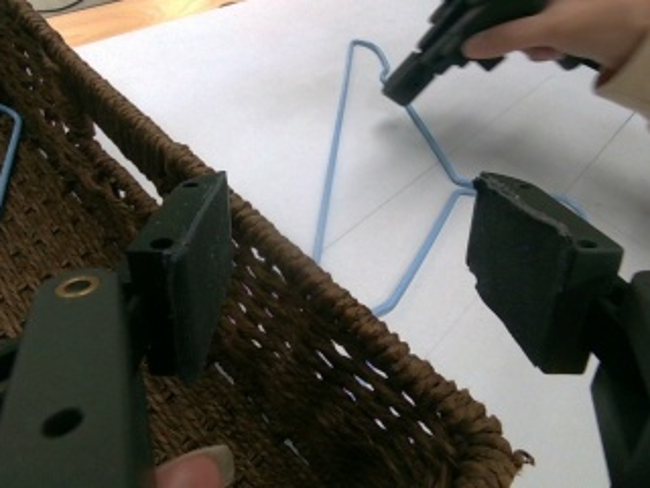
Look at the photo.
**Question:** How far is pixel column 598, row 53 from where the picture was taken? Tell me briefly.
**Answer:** In this image, the depth of pixel column 598, row 53 is roughly 0.290m.

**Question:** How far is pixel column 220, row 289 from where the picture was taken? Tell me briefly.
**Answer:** In this image, the depth of pixel column 220, row 289 is roughly 0.103m.

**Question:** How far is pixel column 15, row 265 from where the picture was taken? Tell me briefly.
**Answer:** In this image, the depth of pixel column 15, row 265 is roughly 0.240m.

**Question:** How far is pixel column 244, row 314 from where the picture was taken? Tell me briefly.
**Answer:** In this image, the depth of pixel column 244, row 314 is roughly 0.174m.

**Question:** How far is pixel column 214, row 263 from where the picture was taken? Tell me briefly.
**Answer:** In this image, the depth of pixel column 214, row 263 is roughly 0.097m.

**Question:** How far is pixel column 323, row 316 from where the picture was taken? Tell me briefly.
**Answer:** In this image, the depth of pixel column 323, row 316 is roughly 0.134m.

